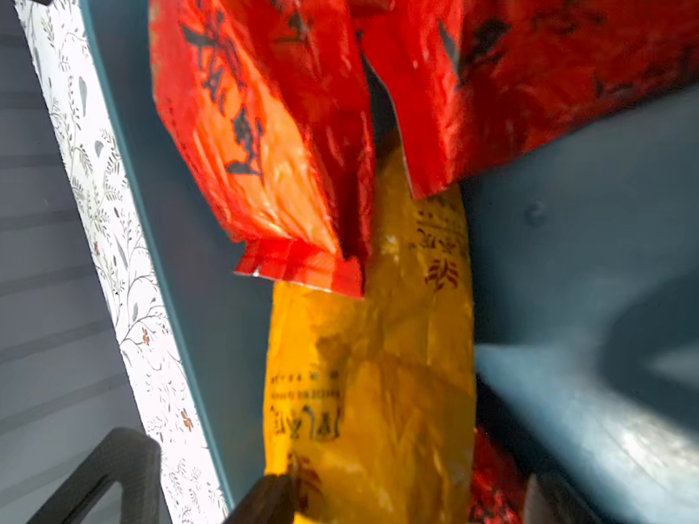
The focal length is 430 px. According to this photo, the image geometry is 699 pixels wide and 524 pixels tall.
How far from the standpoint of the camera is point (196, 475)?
0.365 meters

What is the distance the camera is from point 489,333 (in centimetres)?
12.5

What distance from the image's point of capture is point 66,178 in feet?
1.596

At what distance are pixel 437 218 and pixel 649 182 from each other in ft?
0.157

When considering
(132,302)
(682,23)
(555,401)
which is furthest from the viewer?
(132,302)

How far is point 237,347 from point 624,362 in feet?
0.340

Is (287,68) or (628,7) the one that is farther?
(287,68)

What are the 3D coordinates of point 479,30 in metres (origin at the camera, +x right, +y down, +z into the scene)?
(0.024, -0.039, 0.074)

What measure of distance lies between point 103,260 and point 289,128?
399mm

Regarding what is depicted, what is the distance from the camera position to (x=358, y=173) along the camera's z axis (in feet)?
0.293

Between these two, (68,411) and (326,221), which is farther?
(68,411)

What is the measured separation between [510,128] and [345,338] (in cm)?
5.4

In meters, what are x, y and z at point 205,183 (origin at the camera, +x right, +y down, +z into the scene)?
(-0.033, -0.017, 0.107)

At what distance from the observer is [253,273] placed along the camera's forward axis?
0.105 metres

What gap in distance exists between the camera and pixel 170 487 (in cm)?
42.6

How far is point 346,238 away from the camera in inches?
3.49

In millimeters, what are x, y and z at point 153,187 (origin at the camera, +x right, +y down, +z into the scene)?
(-52, -19, 127)

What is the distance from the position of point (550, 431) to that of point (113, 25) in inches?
6.19

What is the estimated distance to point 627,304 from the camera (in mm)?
94

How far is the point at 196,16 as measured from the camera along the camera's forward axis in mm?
93

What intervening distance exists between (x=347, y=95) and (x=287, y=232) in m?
0.030

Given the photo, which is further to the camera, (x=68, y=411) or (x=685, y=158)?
(x=68, y=411)

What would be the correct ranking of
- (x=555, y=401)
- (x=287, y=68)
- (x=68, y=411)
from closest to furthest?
(x=287, y=68), (x=555, y=401), (x=68, y=411)
